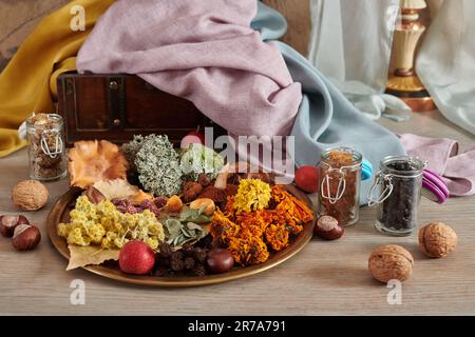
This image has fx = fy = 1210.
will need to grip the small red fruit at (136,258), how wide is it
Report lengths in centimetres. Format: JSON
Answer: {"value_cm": 3.2}
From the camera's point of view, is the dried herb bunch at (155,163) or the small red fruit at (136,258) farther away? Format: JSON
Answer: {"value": "dried herb bunch"}
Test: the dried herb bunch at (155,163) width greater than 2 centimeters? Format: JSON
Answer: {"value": true}
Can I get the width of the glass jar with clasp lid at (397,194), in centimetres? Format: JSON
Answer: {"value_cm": 4.9}
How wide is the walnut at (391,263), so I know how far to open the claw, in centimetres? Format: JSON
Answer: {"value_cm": 3.1}
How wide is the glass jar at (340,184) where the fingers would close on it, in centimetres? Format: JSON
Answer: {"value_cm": 3.9}
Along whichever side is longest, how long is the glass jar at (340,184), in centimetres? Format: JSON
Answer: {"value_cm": 7.6}
